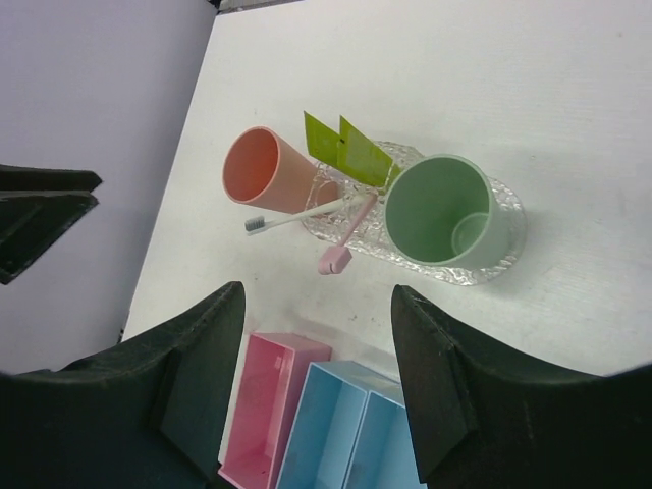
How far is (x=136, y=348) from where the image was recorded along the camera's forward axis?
8.4cm

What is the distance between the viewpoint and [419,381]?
0.108 meters

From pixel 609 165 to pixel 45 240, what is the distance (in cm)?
47.3

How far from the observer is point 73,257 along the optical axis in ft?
2.366

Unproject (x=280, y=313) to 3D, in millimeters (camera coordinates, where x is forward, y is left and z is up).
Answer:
(548, 59, -96)

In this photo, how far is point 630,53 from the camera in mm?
362

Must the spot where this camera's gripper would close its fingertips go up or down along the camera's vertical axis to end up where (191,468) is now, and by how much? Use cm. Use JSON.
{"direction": "down", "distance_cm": 3.2}

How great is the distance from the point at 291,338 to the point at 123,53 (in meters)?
0.596

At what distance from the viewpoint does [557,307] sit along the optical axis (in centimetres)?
36.1

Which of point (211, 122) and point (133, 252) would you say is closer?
point (211, 122)

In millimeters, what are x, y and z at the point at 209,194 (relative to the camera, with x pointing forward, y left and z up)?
(683, 195, 84)

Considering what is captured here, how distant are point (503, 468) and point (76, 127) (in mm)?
796

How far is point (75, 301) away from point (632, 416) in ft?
2.835

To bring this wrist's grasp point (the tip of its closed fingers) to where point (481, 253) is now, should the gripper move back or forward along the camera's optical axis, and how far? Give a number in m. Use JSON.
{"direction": "forward", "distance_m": 0.166}

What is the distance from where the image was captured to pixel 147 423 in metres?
0.068

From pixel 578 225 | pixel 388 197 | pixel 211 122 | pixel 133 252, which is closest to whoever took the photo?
pixel 388 197

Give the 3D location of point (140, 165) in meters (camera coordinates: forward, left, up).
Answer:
(0.777, 0.358, 0.151)

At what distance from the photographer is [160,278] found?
72.5cm

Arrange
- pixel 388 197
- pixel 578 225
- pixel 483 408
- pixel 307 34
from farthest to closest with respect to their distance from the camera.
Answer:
pixel 307 34 > pixel 578 225 > pixel 388 197 > pixel 483 408

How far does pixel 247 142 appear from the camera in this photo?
0.462 metres

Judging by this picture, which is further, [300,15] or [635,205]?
[300,15]

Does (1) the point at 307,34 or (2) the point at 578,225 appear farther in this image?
(1) the point at 307,34

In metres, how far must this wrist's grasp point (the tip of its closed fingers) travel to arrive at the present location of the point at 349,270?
0.350

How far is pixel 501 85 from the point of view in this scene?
1.395 ft

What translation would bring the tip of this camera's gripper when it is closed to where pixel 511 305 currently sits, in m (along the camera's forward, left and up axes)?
(0.235, -0.184, -0.041)

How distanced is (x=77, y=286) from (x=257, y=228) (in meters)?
0.528

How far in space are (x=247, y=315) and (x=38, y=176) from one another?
0.329 m
